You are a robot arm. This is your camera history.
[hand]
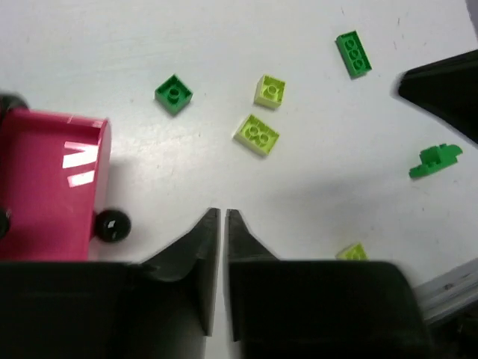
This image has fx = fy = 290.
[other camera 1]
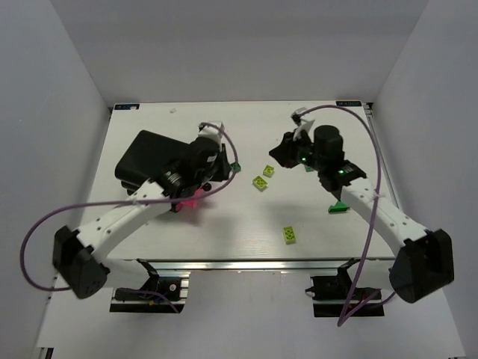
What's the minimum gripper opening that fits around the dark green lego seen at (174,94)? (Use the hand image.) 3.7 cm
